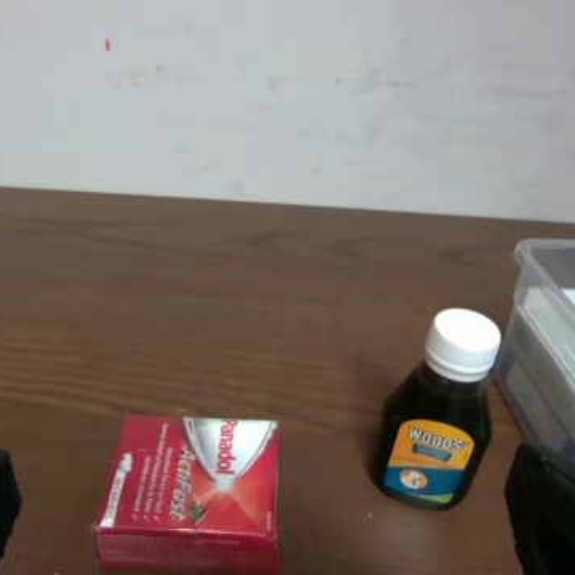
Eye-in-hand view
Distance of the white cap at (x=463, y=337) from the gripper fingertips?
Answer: That's about 165 mm.
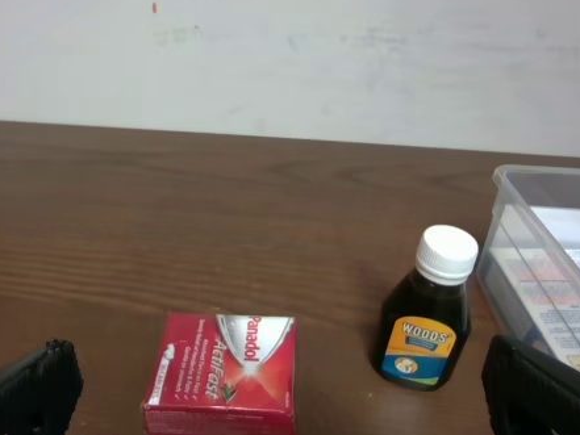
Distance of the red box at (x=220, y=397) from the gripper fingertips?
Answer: That's about 162 mm.
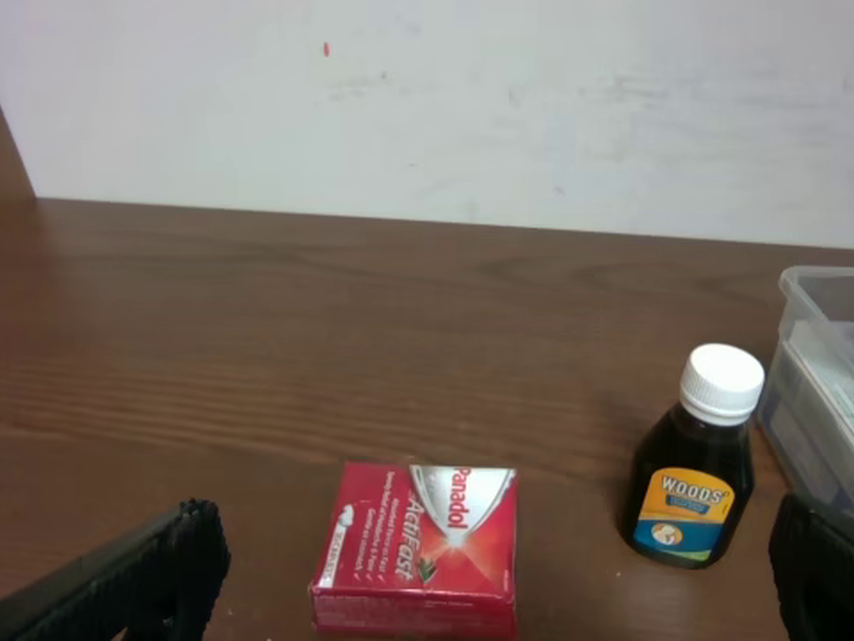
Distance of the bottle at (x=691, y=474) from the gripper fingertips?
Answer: That's about 179 mm.
